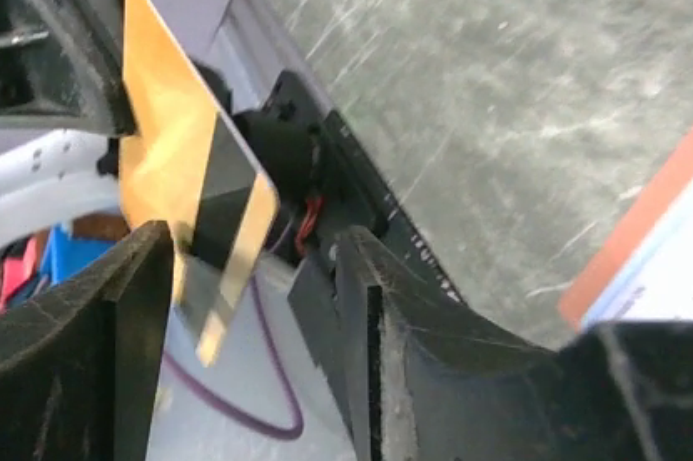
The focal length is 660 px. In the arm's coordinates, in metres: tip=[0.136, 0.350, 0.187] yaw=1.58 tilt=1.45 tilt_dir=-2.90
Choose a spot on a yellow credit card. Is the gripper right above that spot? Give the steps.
Yellow credit card: pixel (191, 172)
Where the gripper would land: (266, 229)
Offset right in the image ≈ 0.019 m, after correcting for the viewing angle (in raw pixels, the point is left of the landing spot)
Offset up in the image ≈ 0.002 m
Image right, in the arm's axes = (cos(yaw), sin(yaw)) = (cos(1.58), sin(1.58)) = (-0.009, 1.000)
Image up, in the arm's axes = (-sin(yaw), cos(yaw)) = (-1.000, -0.009)
Move = offset right * image right + offset up * image up = 0.019 * (-0.009, 1.000) + 0.002 * (-1.000, -0.009) = (-0.002, 0.019) m
New position = tip + move = (0.136, 0.350) + (-0.002, 0.019) = (0.134, 0.369) m
Distance to move = sqrt((-0.002)^2 + 0.019^2) = 0.019 m
Lined up (within 0.02 m)? 0.019 < 0.02, so yes
